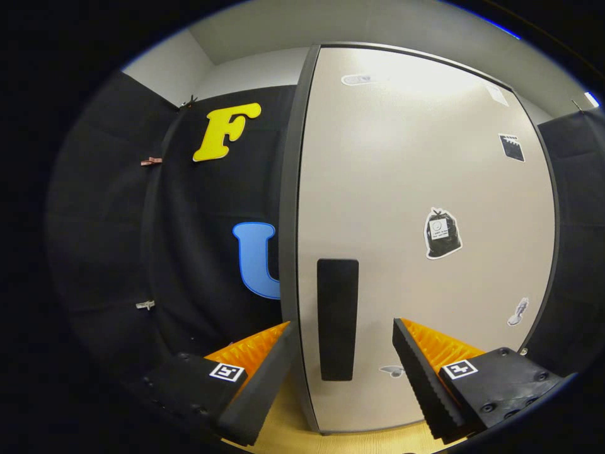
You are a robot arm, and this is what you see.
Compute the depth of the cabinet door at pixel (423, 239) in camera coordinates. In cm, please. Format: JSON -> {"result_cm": 16}
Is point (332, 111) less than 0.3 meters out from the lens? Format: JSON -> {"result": true}
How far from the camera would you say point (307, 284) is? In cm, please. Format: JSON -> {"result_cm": 18}
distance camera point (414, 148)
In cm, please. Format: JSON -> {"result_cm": 16}
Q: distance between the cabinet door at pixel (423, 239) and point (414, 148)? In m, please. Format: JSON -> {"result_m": 0.10}
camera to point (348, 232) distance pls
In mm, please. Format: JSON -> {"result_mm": 173}
